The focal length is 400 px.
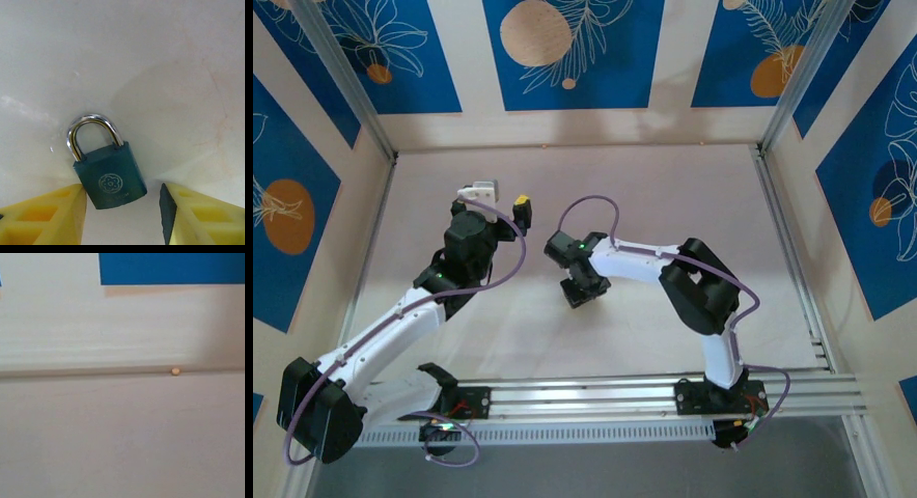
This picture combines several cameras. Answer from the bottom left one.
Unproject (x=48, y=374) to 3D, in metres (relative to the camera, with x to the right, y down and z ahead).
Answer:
(-0.105, -0.001, 0.596)

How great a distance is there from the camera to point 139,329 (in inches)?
21.83

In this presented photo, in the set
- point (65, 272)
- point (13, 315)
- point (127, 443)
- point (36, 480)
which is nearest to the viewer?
point (36, 480)

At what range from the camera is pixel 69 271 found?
50.5 centimetres

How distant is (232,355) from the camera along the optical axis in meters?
0.579

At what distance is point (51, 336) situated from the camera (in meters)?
0.562

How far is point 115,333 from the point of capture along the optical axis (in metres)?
0.558

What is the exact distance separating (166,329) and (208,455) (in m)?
0.190

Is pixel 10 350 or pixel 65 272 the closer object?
pixel 65 272

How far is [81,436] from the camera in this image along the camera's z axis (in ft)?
1.594

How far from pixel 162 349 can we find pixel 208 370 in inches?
3.20

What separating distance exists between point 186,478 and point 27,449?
0.185m

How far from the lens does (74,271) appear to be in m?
0.505

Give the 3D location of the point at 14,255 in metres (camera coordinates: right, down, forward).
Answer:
(-0.127, -0.144, 0.494)

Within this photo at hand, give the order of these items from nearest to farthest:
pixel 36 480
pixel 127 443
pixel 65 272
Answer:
1. pixel 36 480
2. pixel 127 443
3. pixel 65 272

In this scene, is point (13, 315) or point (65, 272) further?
point (13, 315)

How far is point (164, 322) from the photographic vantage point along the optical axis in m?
0.547

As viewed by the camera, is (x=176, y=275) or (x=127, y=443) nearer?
(x=127, y=443)

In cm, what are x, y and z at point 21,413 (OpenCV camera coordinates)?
(-12.5, 4.8, 52.3)

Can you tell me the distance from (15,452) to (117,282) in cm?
23.8

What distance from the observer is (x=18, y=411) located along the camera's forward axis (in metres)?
0.527

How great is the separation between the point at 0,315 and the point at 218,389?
1.004 feet

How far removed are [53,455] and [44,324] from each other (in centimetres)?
18.2
